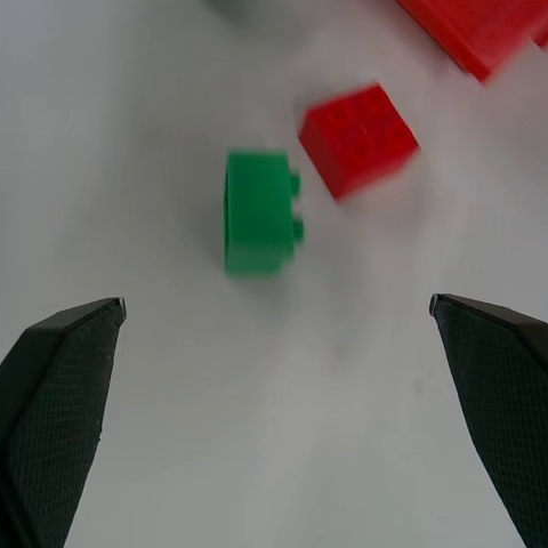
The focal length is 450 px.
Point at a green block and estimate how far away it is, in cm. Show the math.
Position in the image: (264, 231)
Edge pixels: (224, 212), (292, 212)
Size in pixels = 292 - 224 = 68 px
Real size ≈ 2.2 cm
Depth = focal length · real size / size in pixels = 450 · 2.2 / 68 = 14.6 cm
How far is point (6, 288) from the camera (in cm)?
16.9
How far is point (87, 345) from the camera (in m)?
0.082
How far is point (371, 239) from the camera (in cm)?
18.3
